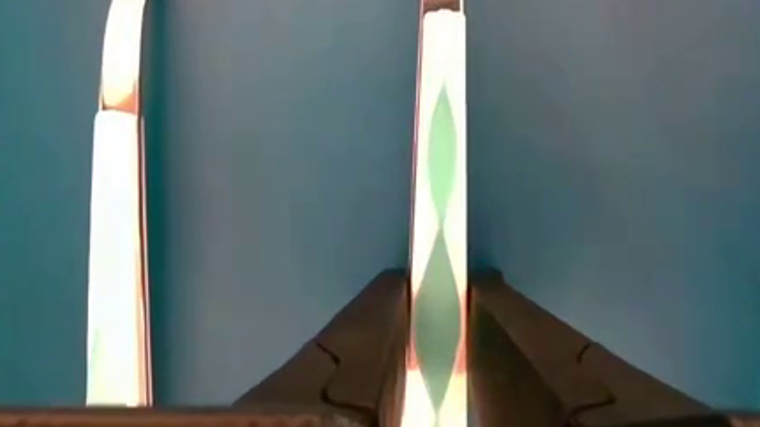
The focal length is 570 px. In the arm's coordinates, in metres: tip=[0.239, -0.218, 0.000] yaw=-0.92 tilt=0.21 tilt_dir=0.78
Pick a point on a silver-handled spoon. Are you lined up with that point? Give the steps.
Silver-handled spoon: pixel (431, 142)
Spot straight below the gripper: (436, 295)
Gap right in the image ≈ -0.003 m
Gap up in the image ≈ 0.030 m
Image right, in the arm's axes = (cos(yaw), sin(yaw)) = (cos(-0.92), sin(-0.92)) = (0.606, -0.796)
Image up, in the arm's axes = (-sin(yaw), cos(yaw)) = (0.796, 0.606)
Move = gap right * image right + gap up * image up = -0.003 * (0.606, -0.796) + 0.030 * (0.796, 0.606) = (0.022, 0.021) m
New position = tip + move = (0.239, -0.218) + (0.022, 0.021) = (0.261, -0.197) m
Length of the move = sqrt(0.022^2 + 0.021^2) = 0.030 m
Lined up (within 0.02 m)? 0.030 >= 0.02, so no
